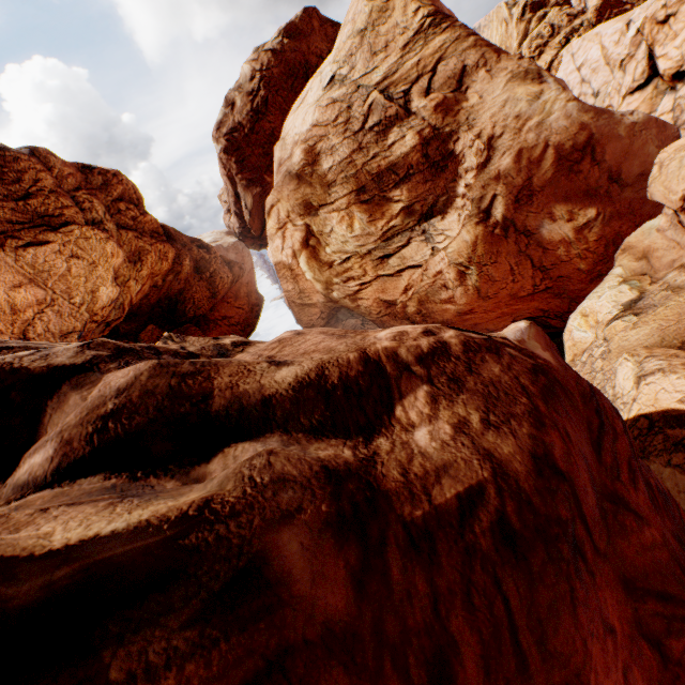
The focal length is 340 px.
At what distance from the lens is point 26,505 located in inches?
161

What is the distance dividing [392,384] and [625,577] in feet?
15.4

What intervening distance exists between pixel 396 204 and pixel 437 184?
113 inches

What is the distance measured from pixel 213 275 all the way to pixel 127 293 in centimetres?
1057

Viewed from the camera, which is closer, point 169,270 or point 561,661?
point 561,661

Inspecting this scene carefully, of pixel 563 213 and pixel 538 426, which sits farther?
pixel 563 213

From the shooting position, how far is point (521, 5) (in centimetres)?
5891

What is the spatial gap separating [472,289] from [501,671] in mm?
20751

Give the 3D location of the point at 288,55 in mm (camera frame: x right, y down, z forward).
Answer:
(-6677, -35503, 42312)

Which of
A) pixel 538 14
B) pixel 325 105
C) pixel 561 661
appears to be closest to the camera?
pixel 561 661

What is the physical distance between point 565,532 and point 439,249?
66.4 ft

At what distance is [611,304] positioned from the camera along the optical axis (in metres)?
15.4

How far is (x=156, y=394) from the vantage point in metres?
5.14

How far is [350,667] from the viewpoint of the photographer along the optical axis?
3.09 metres

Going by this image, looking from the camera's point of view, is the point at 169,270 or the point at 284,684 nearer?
the point at 284,684

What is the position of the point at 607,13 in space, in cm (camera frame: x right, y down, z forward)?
(3737, -4643, 4831)

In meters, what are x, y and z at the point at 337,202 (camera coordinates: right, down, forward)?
(-0.35, -10.13, 24.83)

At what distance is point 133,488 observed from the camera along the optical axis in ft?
14.1

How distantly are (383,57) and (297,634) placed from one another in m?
32.7

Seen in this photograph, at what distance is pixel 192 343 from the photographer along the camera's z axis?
436 inches

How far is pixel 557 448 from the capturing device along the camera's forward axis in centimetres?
507

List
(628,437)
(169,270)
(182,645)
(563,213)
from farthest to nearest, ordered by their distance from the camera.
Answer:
1. (169,270)
2. (563,213)
3. (628,437)
4. (182,645)

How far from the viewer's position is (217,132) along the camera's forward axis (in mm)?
43938
